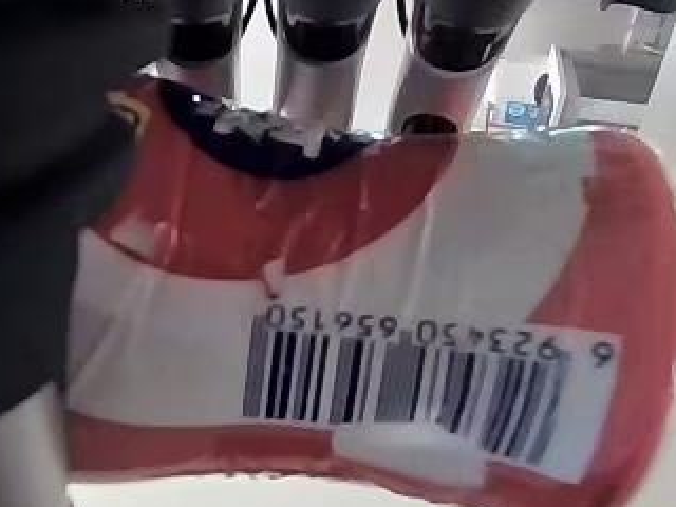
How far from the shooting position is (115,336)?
89 millimetres

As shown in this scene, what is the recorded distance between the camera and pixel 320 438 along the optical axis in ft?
0.31

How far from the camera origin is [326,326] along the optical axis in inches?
3.63

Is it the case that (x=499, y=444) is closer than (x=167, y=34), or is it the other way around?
(x=167, y=34)

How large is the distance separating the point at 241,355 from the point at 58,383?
2.9 cm

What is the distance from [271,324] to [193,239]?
1.7 cm

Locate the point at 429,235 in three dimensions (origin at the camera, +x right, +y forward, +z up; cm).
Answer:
(1.2, 9.4, 0.2)

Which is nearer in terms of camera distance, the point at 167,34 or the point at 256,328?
the point at 167,34

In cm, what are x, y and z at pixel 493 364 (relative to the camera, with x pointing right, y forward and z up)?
(2.1, 9.3, -1.5)

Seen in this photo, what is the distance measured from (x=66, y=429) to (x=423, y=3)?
0.273 feet

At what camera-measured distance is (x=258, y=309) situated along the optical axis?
0.296ft

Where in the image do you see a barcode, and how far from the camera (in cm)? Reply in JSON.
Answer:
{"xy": [391, 368], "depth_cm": 9.5}

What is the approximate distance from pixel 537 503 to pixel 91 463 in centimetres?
6.4

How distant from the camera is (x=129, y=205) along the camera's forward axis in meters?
0.09

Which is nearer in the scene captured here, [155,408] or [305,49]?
[155,408]

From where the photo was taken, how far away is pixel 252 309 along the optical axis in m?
0.09

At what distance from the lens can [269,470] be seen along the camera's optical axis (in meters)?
0.09

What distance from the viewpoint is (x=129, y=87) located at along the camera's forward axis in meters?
0.09
